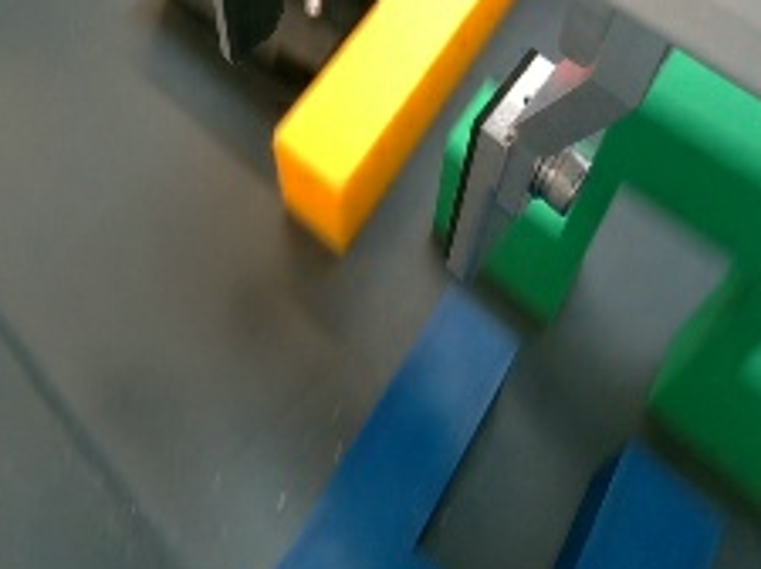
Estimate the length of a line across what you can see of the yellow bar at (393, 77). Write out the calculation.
Actual span ~ 5.3 cm
Edge pixels: (346, 45), (438, 108)
Span in pixels = sqrt((438 - 346)**2 + (108 - 45)**2) = 112 px
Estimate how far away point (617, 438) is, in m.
0.201
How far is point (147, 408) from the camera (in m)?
0.219
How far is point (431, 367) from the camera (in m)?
0.187
